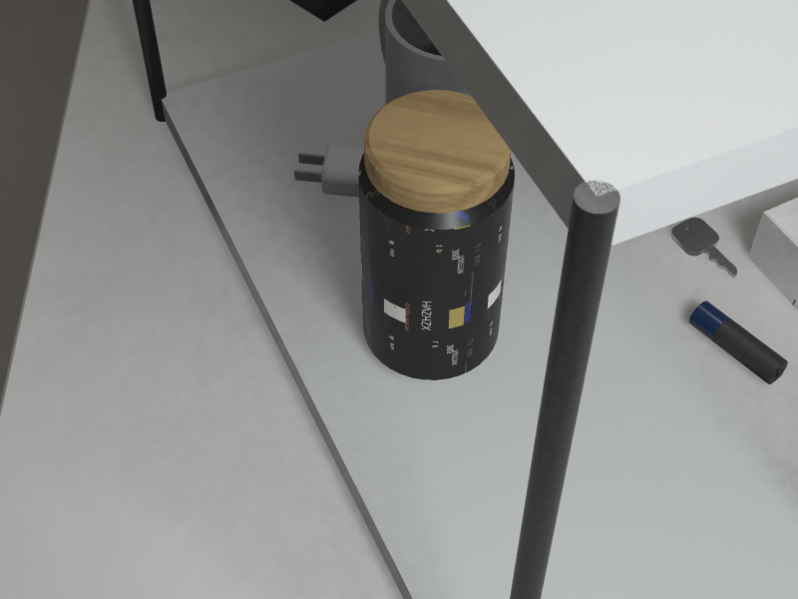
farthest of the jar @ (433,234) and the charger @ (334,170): The charger
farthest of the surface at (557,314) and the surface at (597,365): The surface at (597,365)
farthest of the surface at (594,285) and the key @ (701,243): The key @ (701,243)
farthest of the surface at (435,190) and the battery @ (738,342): The battery @ (738,342)
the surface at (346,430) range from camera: 22.9 inches
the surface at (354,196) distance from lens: 26.3 inches
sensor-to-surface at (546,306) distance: 24.7 inches
